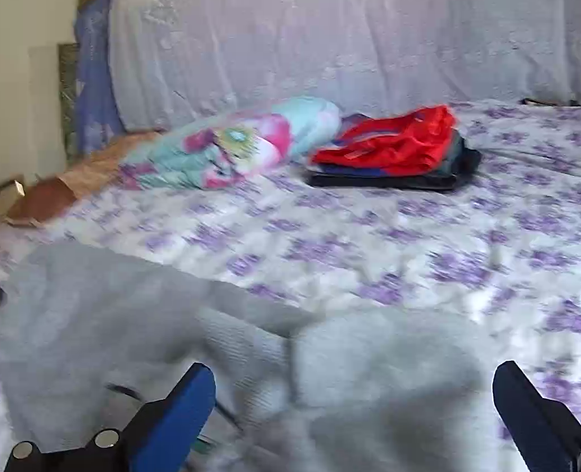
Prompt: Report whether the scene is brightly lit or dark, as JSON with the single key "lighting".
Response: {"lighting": "bright"}

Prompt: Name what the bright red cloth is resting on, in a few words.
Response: a pile of dark folded fabric

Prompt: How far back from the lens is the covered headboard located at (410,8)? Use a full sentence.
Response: By my estimate, the covered headboard located at (410,8) is 68.8 cm from the camera.

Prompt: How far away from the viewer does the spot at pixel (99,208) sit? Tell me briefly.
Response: The depth of the spot at pixel (99,208) is 68.3 cm.

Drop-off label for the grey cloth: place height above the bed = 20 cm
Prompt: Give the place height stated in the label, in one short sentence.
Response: The place height is 20 cm.

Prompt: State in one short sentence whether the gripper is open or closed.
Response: The gripper is open.

